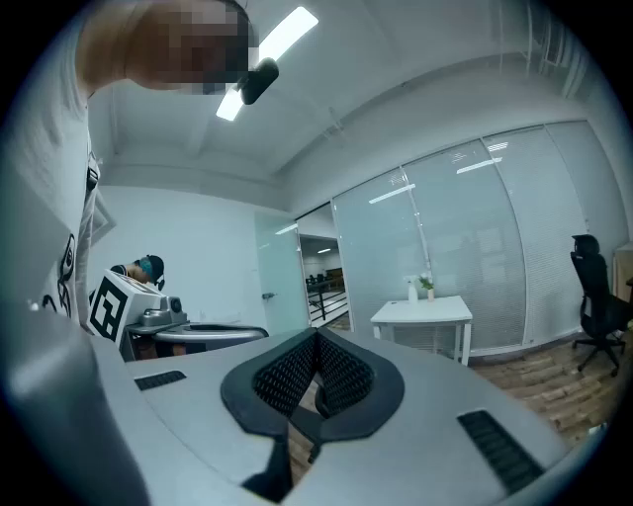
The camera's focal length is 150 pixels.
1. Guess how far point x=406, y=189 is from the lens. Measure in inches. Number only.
60
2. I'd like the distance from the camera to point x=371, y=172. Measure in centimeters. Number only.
179
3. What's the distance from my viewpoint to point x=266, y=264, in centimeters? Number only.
217
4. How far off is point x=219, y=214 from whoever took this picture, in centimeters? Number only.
181
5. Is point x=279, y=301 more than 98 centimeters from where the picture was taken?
yes
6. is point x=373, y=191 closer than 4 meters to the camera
yes
